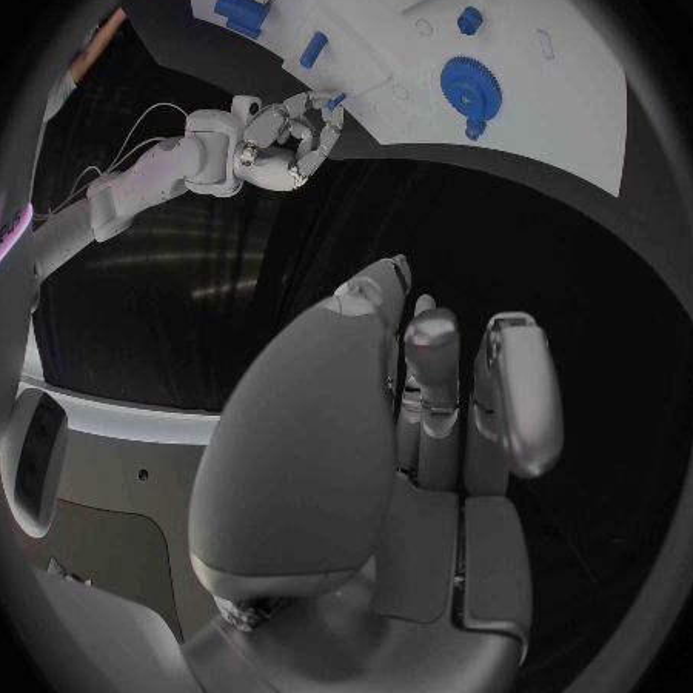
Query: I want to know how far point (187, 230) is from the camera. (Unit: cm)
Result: About 68.8 centimeters from the camera.
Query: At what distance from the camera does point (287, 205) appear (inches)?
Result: Around 33.2 inches.
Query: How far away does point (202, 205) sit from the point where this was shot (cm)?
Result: The depth is 67.4 centimeters.
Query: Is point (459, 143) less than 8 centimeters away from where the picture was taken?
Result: No.
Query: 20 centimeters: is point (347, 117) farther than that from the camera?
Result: Yes.
